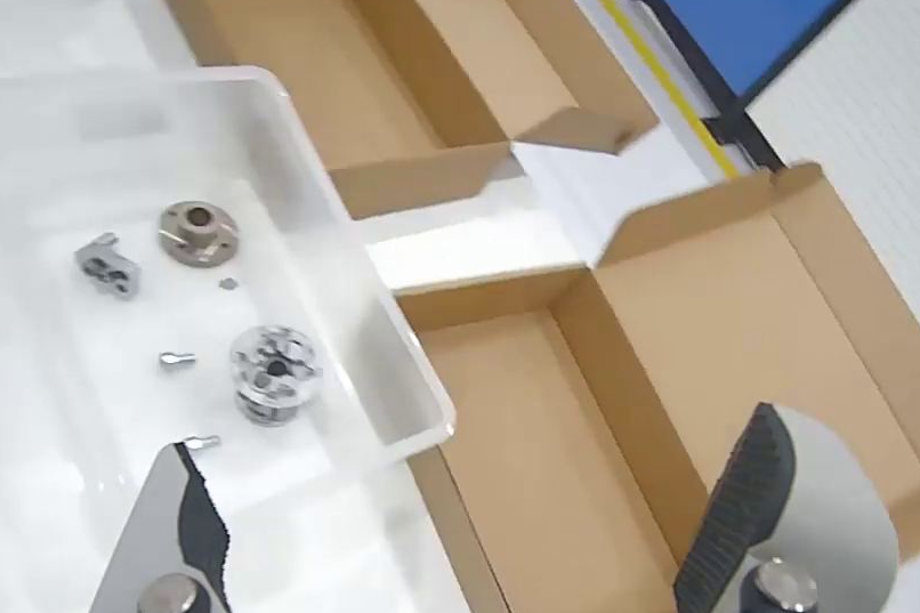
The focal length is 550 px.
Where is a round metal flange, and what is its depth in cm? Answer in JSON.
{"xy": [199, 235], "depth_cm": 39.4}
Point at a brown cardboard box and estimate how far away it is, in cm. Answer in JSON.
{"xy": [604, 394], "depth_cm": 50.8}
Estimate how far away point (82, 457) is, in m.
0.326
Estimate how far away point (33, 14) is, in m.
0.409
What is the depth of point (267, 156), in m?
0.402
